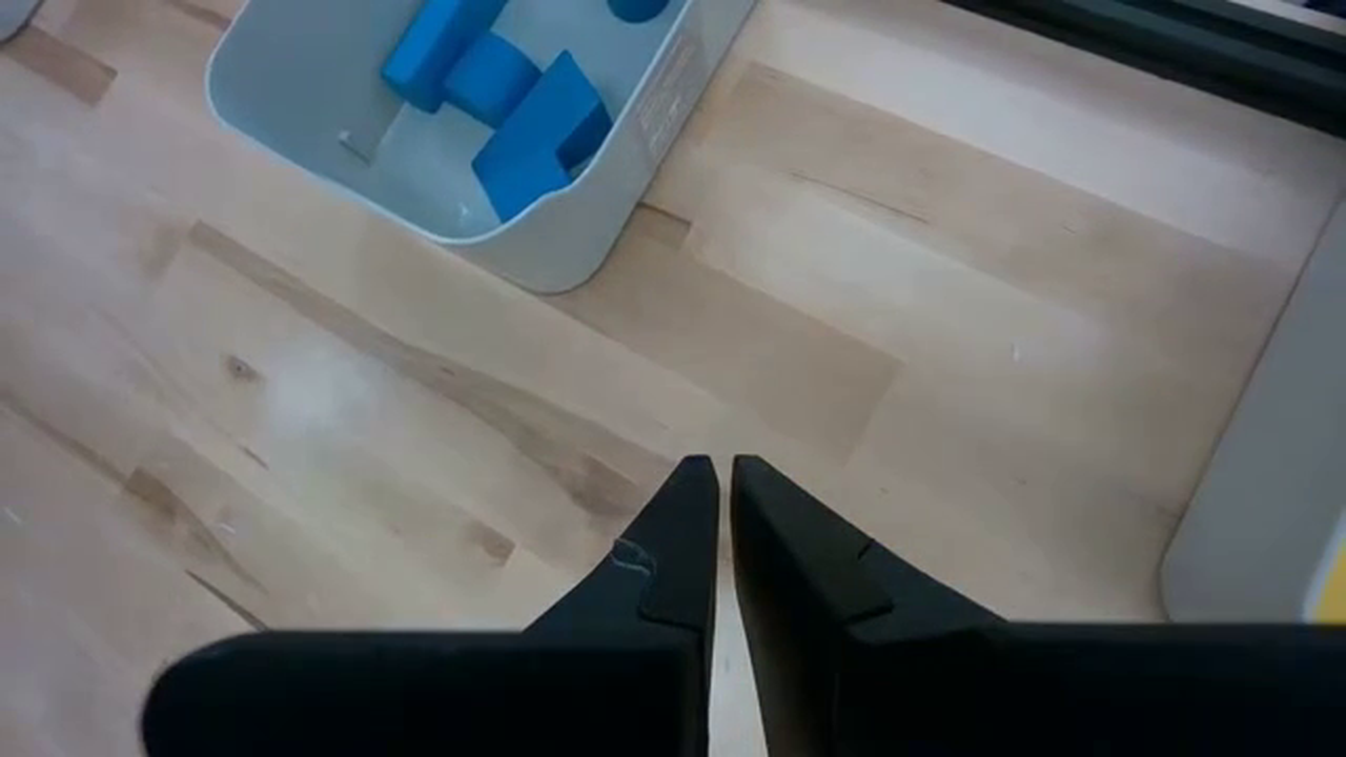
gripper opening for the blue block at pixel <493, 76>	3.2 cm.
